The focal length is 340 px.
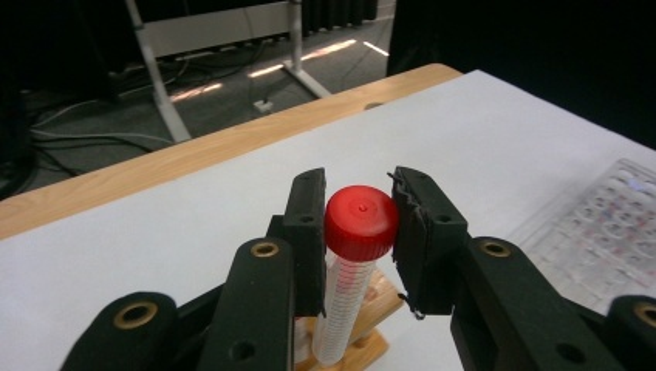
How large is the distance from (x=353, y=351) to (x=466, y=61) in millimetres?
1419

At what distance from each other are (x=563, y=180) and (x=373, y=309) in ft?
1.222

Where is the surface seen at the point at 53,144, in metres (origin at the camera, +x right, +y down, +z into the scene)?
(-1.199, -0.183, 1.453)

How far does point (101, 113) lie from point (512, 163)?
72.24 inches

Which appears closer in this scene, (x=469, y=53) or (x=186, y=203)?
(x=186, y=203)

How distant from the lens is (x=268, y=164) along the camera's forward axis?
1.454ft

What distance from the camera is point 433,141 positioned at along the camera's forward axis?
1.620ft

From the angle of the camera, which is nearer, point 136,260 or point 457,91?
point 136,260

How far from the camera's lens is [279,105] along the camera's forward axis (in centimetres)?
170.7

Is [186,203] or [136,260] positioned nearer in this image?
[136,260]

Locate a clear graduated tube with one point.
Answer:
(345, 308)

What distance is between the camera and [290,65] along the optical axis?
1970 millimetres

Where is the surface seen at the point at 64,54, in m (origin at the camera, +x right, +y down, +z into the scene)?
(-1.093, -0.546, 1.380)

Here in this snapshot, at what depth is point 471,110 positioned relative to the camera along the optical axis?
55.9 centimetres

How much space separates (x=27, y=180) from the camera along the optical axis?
4.223 feet

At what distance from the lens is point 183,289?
31.1 cm

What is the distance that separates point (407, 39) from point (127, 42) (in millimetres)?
1529

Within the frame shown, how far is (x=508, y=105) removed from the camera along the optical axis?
0.574m
